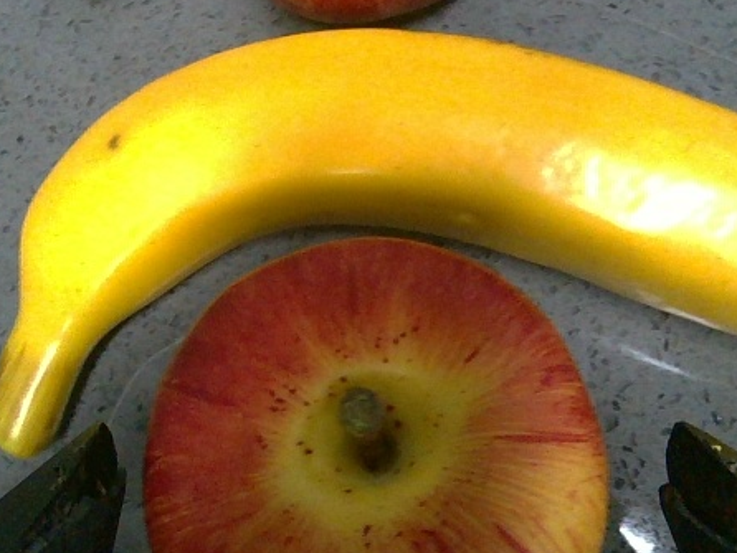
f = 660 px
Input: Nudge the apple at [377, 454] a little rightward in the picture: are the banana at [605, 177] and the apple then closer together or further apart?
Output: closer together
Input: To give the banana more sideways clearance from the apple, which way should the banana be slid in the image, left or right?
Output: right
